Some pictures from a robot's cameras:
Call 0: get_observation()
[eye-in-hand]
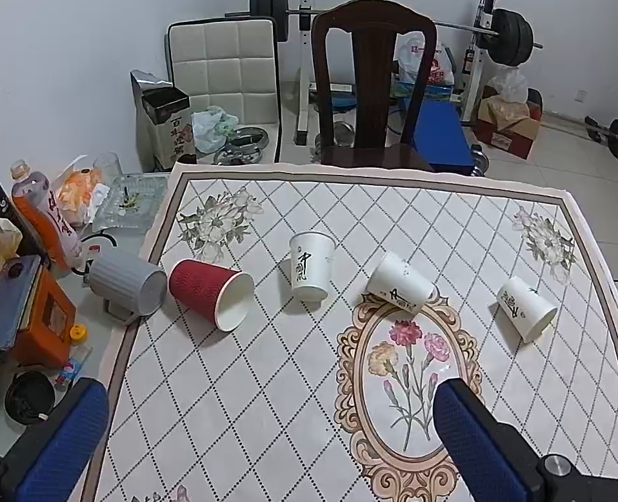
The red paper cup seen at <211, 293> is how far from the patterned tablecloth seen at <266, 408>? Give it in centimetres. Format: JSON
{"answer_cm": 16.8}
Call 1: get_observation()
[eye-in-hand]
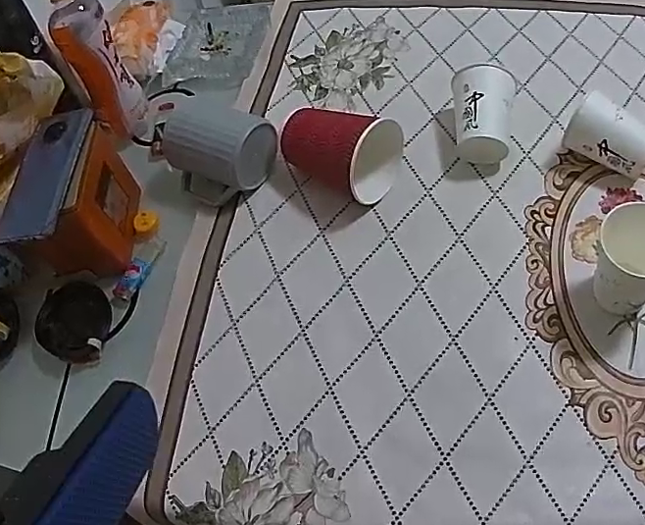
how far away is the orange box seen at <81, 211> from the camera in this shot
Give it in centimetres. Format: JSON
{"answer_cm": 53.2}
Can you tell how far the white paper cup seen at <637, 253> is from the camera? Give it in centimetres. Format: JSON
{"answer_cm": 43.0}
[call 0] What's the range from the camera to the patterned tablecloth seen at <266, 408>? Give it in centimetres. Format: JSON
{"answer_cm": 48.4}
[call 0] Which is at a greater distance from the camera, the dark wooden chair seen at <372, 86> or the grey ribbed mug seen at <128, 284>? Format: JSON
{"answer": "dark wooden chair"}
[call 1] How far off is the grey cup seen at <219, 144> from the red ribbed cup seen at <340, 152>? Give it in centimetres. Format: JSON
{"answer_cm": 12.7}
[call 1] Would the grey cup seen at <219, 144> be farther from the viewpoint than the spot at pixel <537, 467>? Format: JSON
{"answer": true}
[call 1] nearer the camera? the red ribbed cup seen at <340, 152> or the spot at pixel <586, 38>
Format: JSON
{"answer": "red ribbed cup seen at <340, 152>"}
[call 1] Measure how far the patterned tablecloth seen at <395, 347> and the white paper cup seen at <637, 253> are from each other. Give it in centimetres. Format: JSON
{"answer_cm": 22.1}
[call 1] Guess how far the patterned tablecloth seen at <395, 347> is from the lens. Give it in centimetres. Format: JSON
{"answer_cm": 52.2}
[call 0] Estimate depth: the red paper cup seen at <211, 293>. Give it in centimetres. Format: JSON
{"answer_cm": 50.7}
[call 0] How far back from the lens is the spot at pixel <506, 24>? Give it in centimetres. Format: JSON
{"answer_cm": 164.9}
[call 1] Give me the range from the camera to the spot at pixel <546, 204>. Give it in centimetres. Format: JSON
{"answer_cm": 56.5}
